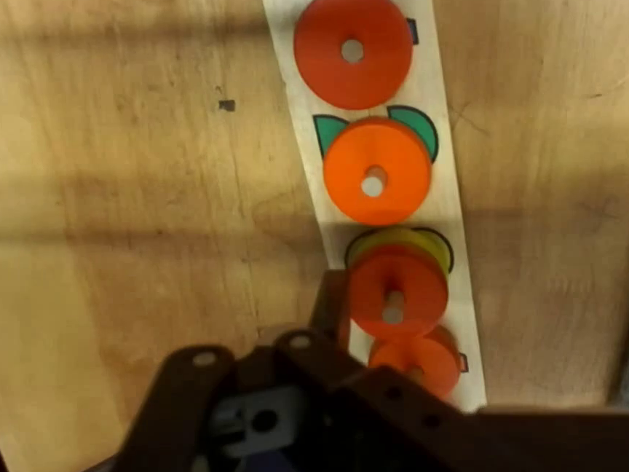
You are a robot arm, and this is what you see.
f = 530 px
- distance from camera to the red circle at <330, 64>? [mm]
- Somewhere near 163 mm.
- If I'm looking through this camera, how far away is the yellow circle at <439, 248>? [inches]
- Roughly 7.6 in from the viewpoint.
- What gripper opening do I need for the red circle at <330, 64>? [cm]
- Just about 3.6 cm.
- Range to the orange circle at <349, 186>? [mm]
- 178 mm from the camera.
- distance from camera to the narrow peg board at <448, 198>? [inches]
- The camera is 7.8 in from the narrow peg board at <448, 198>.
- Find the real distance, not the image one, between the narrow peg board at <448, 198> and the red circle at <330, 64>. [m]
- Best guess: 0.065 m.
